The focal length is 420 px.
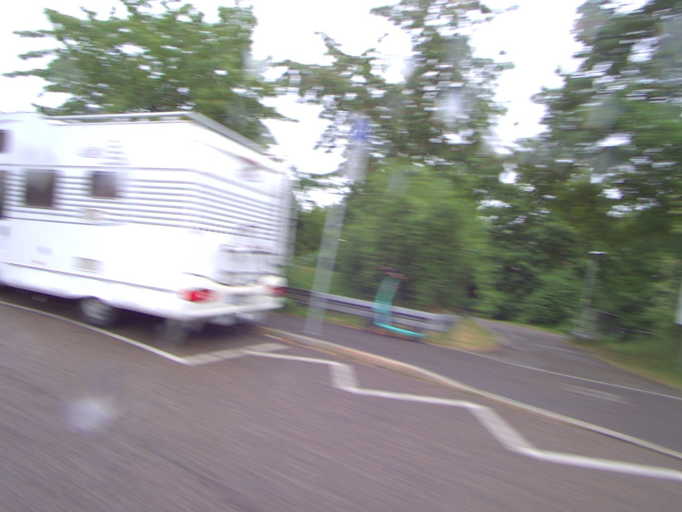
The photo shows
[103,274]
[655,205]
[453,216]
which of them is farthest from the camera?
[655,205]

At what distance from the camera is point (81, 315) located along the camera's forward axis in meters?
6.84

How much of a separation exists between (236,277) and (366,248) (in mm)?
3792

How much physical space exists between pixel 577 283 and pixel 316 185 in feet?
54.7

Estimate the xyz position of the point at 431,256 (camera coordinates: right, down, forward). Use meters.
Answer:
(2.02, 0.00, 9.38)

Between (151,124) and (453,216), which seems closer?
(151,124)

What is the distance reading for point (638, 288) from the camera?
1022 inches

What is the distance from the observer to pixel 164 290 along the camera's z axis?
18.0ft

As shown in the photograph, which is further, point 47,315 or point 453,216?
point 453,216

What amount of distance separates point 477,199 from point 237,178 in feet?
26.5

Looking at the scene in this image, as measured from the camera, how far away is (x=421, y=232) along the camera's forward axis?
9.23m

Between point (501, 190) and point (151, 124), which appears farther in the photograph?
point (501, 190)

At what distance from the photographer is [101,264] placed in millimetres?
5971

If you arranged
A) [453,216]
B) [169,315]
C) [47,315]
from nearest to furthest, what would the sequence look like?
[169,315]
[47,315]
[453,216]

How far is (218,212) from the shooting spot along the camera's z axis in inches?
231

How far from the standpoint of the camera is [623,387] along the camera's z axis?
21.3ft

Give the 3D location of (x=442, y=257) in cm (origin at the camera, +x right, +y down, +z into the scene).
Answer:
(230, 4, 954)

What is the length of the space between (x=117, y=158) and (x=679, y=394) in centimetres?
899

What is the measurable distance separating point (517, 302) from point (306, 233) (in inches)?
627

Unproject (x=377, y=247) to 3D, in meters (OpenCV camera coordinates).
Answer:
(0.79, -0.18, 9.21)

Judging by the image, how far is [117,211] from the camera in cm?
587

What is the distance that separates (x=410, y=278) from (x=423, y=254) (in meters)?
0.62

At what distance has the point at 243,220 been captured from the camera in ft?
20.9
